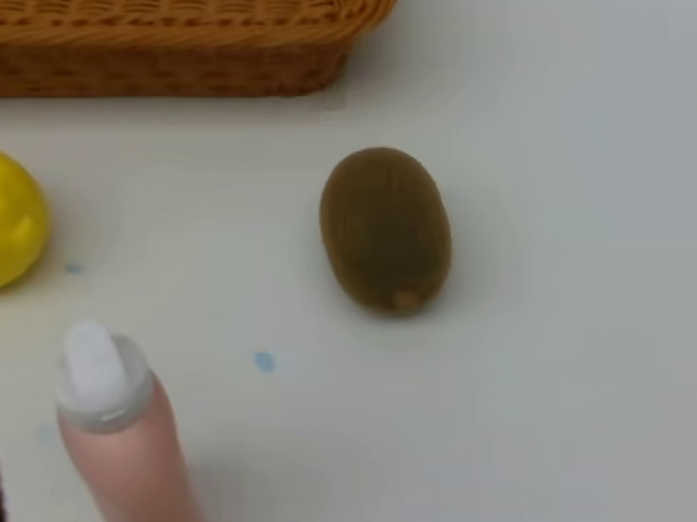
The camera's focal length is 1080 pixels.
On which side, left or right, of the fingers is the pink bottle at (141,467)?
Left.
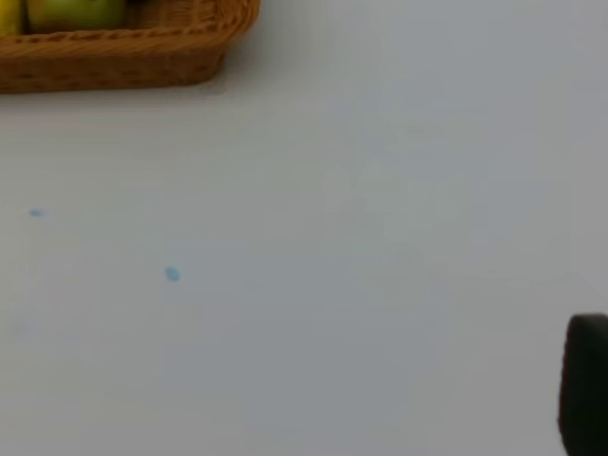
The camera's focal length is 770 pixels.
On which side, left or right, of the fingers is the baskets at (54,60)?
Left.
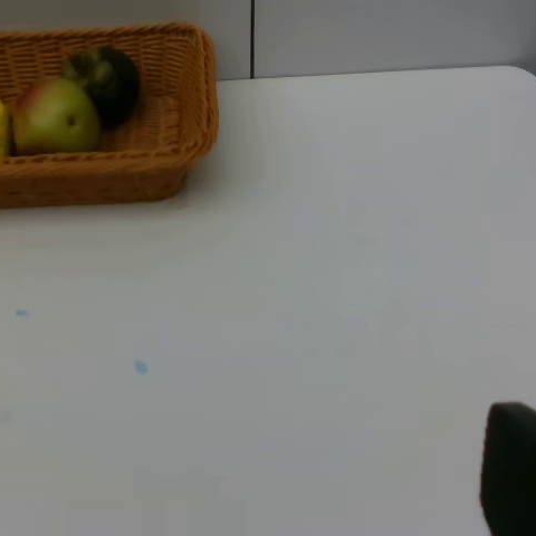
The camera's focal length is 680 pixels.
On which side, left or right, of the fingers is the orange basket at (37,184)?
Left.
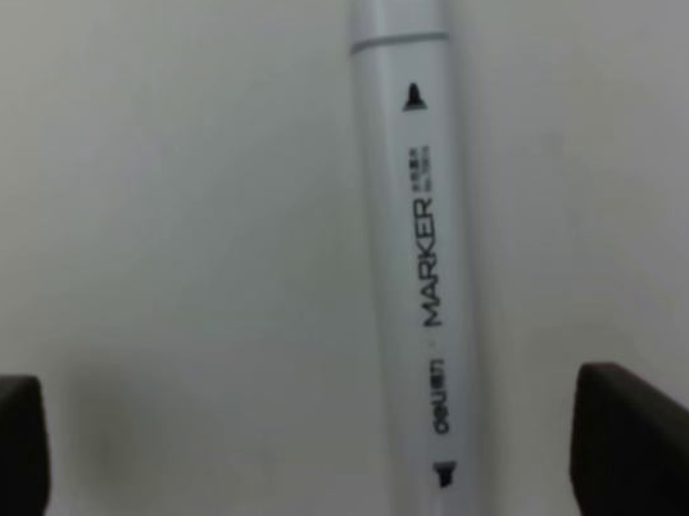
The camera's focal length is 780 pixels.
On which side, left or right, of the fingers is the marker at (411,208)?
Right.
